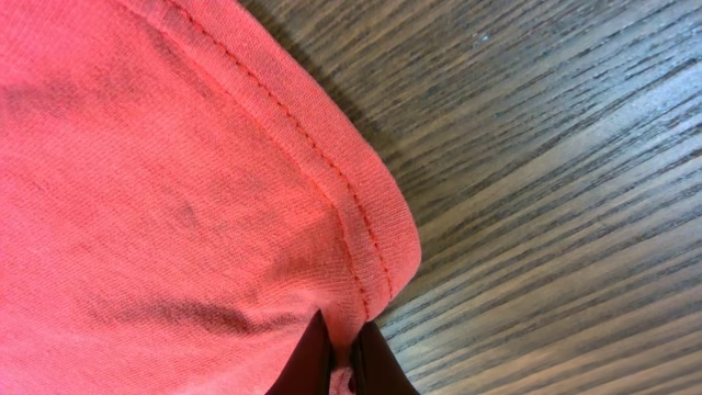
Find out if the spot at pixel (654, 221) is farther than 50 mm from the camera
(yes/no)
yes
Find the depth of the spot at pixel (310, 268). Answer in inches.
approximately 3.3 in
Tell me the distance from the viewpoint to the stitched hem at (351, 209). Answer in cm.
approximately 7.7 cm
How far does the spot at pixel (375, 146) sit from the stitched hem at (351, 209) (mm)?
approximately 14 mm
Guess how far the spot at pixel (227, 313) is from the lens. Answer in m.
approximately 0.093 m
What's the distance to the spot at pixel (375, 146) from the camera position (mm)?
approximately 73 mm
